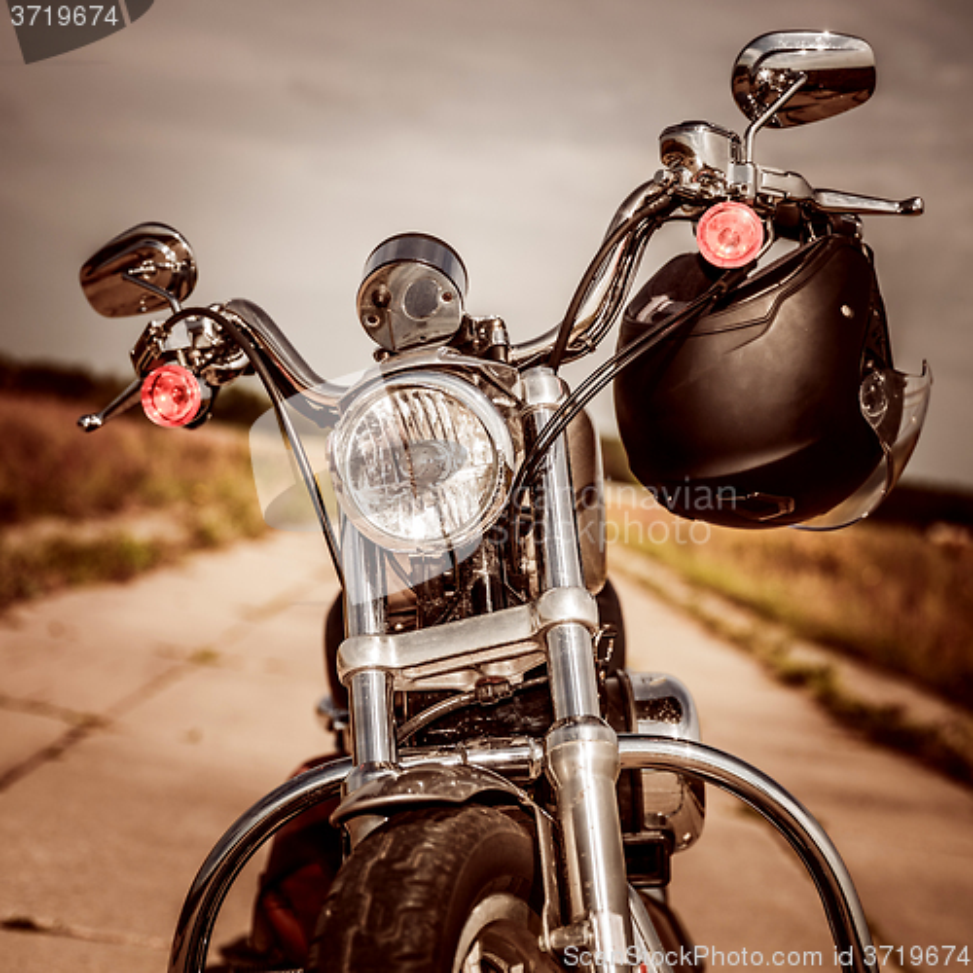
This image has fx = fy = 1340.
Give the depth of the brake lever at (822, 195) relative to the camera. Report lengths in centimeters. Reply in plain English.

The z-distance from the camera to the brake lever at (822, 195) is 120.9 centimeters.

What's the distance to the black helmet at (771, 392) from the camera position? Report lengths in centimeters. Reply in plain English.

Measured from the camera, the black helmet at (771, 392) is 120.4 centimeters away.

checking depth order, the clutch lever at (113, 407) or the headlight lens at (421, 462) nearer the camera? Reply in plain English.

Comparing the clutch lever at (113, 407) with the headlight lens at (421, 462), the nearer to the camera is the headlight lens.

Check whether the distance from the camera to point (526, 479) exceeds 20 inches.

Yes.

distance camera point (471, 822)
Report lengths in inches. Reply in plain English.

Point (471, 822) is at a depth of 39.6 inches.

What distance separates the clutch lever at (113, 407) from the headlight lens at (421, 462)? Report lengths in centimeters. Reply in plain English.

Going straight from the clutch lever at (113, 407) to the headlight lens at (421, 462) covers 35.8 centimeters.

